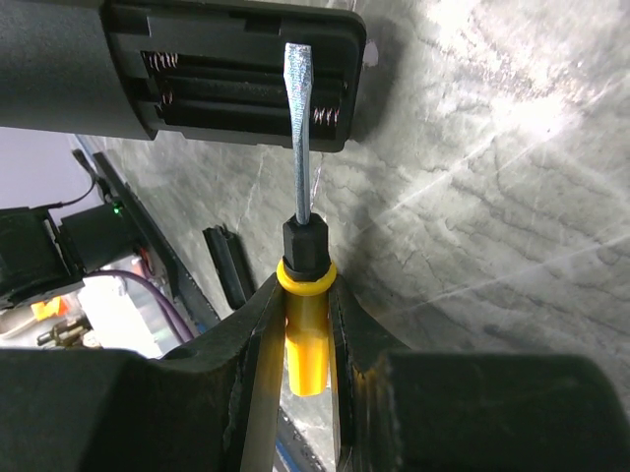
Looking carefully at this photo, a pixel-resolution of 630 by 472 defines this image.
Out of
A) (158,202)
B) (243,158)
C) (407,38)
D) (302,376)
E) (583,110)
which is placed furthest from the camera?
(158,202)

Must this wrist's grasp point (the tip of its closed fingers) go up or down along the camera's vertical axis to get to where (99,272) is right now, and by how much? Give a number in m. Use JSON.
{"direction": "down", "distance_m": 0.024}

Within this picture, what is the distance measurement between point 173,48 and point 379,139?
55 mm

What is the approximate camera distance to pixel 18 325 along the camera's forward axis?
8.339ft

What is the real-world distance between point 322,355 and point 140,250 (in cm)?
33.1

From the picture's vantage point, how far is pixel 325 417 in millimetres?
219

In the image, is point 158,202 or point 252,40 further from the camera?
point 158,202

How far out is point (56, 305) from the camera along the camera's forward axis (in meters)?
2.597

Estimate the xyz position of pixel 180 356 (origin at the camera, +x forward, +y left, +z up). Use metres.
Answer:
(0.071, 0.026, -0.023)

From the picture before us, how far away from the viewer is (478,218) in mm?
91

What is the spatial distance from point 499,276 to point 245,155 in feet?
0.388

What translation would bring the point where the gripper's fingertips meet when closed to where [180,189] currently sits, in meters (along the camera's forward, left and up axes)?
(0.117, 0.092, 0.049)

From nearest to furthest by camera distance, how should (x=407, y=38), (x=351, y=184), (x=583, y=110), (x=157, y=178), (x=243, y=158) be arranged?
(x=583, y=110)
(x=407, y=38)
(x=351, y=184)
(x=243, y=158)
(x=157, y=178)

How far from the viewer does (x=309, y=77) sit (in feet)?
0.287

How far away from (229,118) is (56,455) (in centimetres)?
8.9

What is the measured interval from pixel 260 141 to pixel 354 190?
33 millimetres

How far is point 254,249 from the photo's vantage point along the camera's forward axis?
204mm

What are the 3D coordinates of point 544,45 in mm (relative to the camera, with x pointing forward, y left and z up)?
(67, -39, 33)

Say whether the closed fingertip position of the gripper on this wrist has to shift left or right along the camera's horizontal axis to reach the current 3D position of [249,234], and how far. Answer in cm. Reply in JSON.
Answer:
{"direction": "left", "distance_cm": 3.2}

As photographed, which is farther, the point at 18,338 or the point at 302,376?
the point at 18,338

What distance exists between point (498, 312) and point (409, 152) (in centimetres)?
4.6

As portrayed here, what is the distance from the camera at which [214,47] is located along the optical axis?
0.086 meters

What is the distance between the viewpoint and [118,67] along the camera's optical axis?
89 millimetres

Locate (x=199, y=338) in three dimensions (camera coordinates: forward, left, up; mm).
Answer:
(85, 27, -23)

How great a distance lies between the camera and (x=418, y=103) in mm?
91

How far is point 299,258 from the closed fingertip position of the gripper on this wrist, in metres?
0.034

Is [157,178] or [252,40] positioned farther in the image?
[157,178]
